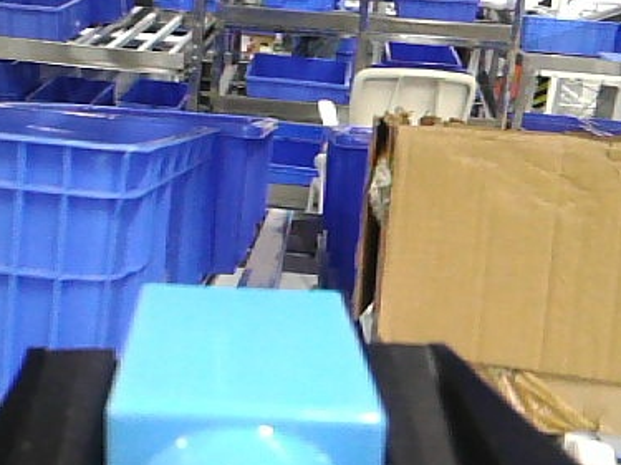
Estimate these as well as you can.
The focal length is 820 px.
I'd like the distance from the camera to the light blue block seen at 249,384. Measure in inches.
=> I'd estimate 3.6 inches.
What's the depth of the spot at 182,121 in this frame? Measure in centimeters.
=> Close to 83.8 centimeters.
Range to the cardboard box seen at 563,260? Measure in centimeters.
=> 54.5 centimeters.
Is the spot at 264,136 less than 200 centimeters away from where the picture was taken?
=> yep
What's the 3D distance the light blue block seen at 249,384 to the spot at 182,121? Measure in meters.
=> ~0.769 meters
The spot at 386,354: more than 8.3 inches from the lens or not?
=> nope
